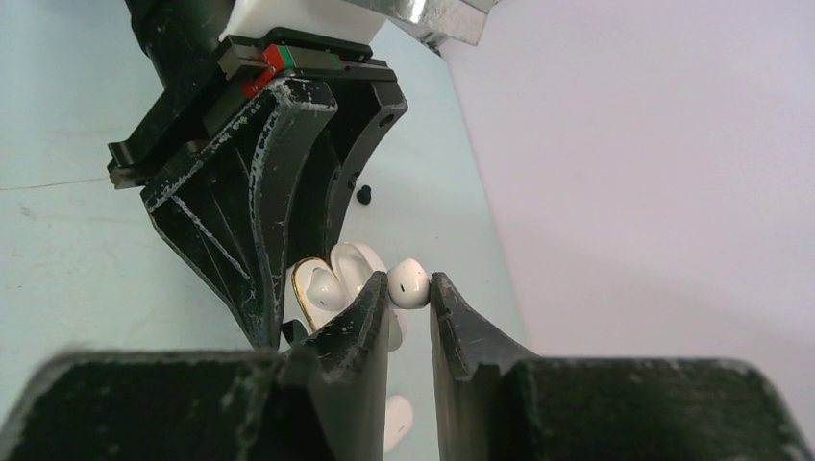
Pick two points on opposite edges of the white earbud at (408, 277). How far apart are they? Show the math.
Real span ≈ 1.6 cm
Edges: (407, 259), (410, 308)
Span in the image = √((410 - 407)² + (308 - 259)²) = 49 px
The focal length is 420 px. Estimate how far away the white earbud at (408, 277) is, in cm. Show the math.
Distance from the camera = focal length · real span / span in the image = 420 · 1.6 / 49 = 13.7 cm
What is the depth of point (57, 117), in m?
0.295
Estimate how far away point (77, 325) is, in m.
0.263
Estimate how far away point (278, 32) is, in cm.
12.4
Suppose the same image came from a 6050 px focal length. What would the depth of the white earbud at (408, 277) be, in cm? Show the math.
Distance from the camera = focal length · real span / span in the image = 6050 · 1.6 / 49 = 197.6 cm
